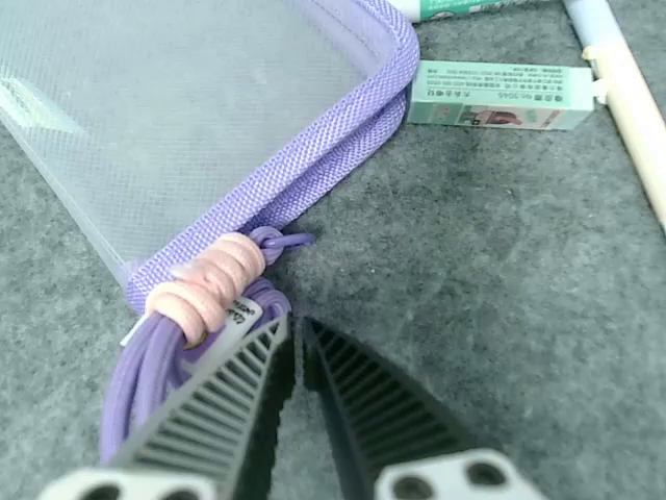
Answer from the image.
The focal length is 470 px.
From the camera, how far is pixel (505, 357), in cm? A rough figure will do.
15 centimeters.

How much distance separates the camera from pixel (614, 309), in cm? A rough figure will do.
15 centimeters.

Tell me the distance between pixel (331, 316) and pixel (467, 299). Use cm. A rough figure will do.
4 centimeters.

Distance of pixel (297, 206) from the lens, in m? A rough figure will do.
0.16 meters.

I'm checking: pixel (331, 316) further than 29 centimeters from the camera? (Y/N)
N.

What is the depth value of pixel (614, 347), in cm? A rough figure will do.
15 centimeters.

